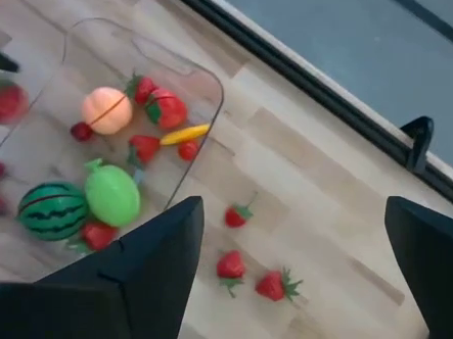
from the camera's view, the leafy strawberry at (275, 287) is, relative to the green fruit at (111, 189), on the right.
To reach the horizontal middle of the picture, the watermelon at (52, 209) must slide right.
Looking at the image, the leafy strawberry at (275, 287) is positioned relative to the green fruit at (111, 189) in this vertical direction: down.
the on-screen vertical direction for getting the watermelon at (52, 209) to the leafy strawberry at (275, 287) is down
